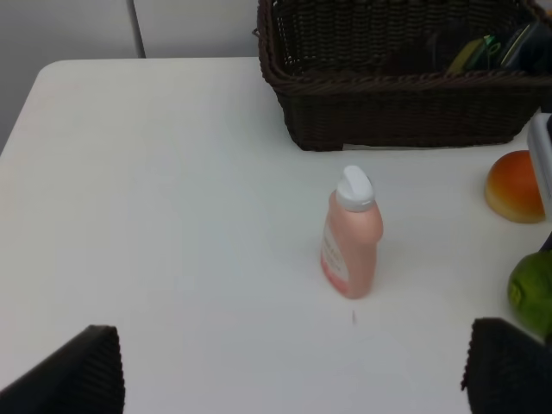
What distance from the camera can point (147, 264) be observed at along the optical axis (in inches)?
17.89

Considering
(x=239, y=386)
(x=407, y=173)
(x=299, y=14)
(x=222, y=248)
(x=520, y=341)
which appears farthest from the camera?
(x=299, y=14)

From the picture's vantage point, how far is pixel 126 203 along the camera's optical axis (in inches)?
19.72

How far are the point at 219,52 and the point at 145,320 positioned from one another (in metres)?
0.408

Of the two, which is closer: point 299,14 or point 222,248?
point 222,248

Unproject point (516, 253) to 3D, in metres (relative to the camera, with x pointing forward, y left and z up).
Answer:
(0.464, -0.207, -0.037)

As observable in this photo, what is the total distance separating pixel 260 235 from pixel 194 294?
0.082m

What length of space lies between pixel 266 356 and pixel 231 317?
0.145ft

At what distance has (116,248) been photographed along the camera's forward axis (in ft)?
1.525

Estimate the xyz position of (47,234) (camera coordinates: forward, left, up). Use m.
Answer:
(0.475, 0.211, -0.021)

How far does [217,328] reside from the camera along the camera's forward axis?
1.354 ft

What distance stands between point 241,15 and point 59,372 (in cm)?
62.4

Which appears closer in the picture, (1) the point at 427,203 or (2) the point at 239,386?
(2) the point at 239,386

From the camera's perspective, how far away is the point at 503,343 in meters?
0.105

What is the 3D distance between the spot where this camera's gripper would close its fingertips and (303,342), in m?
0.290

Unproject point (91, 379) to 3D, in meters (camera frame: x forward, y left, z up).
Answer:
(0.104, 0.037, -0.033)

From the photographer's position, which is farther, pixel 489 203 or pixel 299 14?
pixel 299 14

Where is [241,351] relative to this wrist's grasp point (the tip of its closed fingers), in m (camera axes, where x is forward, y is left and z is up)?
(0.276, 0.034, -0.077)

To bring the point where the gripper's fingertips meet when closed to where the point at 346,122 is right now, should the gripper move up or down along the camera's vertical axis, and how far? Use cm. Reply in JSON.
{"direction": "up", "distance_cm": 11.6}

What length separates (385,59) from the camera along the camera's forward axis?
651 millimetres

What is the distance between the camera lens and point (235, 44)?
0.687 m

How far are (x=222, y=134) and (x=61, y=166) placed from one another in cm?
16.7

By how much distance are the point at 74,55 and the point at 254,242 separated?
409 mm

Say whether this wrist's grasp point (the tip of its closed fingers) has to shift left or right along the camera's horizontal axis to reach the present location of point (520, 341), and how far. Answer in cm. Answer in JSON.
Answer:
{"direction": "right", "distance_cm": 4.4}

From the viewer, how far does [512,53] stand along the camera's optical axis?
1.584 feet

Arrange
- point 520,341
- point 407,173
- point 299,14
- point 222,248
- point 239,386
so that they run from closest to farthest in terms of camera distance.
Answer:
point 520,341 → point 239,386 → point 222,248 → point 407,173 → point 299,14

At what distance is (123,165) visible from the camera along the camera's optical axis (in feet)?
1.760
